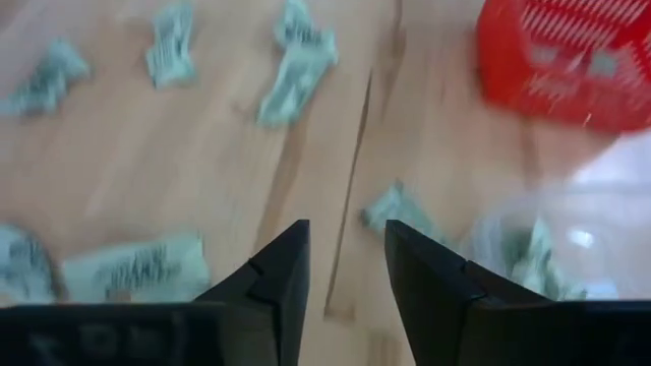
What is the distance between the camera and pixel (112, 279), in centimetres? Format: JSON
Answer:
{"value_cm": 15.2}
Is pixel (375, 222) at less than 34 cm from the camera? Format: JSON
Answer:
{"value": true}
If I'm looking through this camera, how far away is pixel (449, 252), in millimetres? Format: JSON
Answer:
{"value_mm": 83}
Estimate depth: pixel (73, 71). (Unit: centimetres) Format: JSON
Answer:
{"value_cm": 18.6}
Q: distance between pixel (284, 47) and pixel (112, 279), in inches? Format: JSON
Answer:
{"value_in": 6.6}
